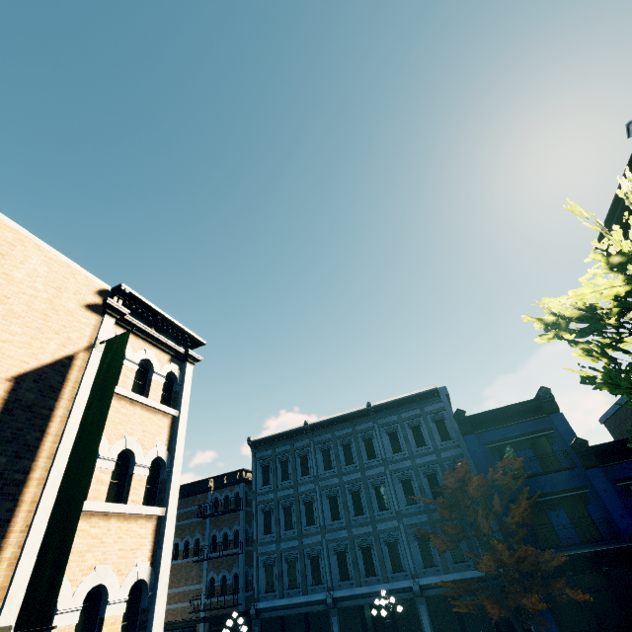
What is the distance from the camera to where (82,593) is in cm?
577

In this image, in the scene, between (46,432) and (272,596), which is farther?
(272,596)

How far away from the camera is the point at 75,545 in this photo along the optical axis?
5.95m

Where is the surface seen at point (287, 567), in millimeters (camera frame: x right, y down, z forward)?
(-1784, 15931, 20031)

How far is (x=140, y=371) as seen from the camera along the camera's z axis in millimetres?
8953

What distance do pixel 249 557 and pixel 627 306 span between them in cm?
2645

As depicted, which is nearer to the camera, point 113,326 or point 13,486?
point 13,486

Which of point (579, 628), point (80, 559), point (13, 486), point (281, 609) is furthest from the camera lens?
point (281, 609)

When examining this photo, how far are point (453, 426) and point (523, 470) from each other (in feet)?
13.7

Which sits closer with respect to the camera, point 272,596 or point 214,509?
point 272,596

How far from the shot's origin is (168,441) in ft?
28.8

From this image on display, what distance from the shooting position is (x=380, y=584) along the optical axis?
58.3 feet

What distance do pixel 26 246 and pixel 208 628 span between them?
2616cm

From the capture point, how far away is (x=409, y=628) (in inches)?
643

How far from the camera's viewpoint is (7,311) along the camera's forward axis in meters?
6.16

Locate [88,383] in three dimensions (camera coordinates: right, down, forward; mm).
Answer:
(-5107, 1518, 7090)

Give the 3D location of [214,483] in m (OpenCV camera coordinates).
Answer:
(-8.34, 13.80, 26.05)

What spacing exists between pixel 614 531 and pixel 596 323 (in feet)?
42.2

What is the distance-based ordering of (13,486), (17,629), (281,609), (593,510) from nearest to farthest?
1. (17,629)
2. (13,486)
3. (593,510)
4. (281,609)

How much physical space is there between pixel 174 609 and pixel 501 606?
21324mm

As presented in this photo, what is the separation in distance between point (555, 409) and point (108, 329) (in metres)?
22.1

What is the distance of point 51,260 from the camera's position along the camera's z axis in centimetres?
738

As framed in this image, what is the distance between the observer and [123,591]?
6422mm
